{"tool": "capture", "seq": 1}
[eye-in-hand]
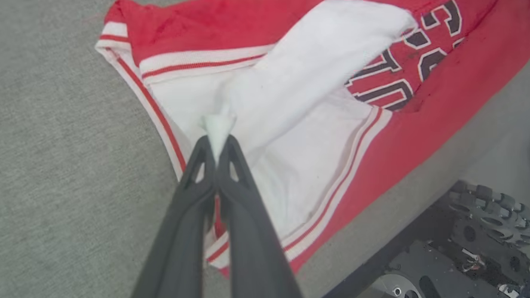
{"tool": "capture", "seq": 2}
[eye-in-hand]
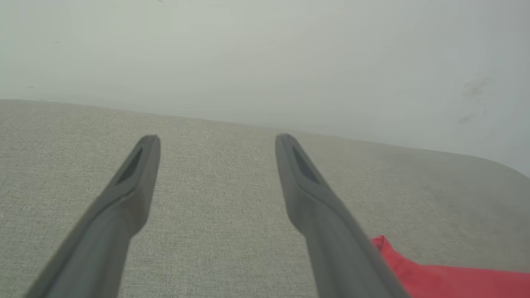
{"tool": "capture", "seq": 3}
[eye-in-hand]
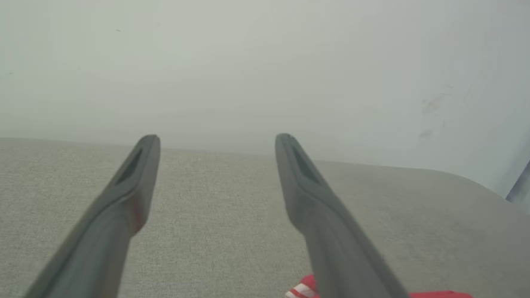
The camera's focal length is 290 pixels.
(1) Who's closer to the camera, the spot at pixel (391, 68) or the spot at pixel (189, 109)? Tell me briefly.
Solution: The nearer one is the spot at pixel (189, 109).
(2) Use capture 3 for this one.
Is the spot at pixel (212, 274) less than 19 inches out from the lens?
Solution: Yes.
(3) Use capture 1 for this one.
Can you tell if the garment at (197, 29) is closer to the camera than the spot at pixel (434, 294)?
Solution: Yes.
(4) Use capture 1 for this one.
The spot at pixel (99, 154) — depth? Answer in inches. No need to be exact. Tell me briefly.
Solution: The depth is 7 inches.
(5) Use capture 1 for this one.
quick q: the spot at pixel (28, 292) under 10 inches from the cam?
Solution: Yes.
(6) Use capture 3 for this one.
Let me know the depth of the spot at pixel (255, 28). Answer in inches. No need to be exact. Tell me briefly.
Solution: The camera is 25 inches from the spot at pixel (255, 28).
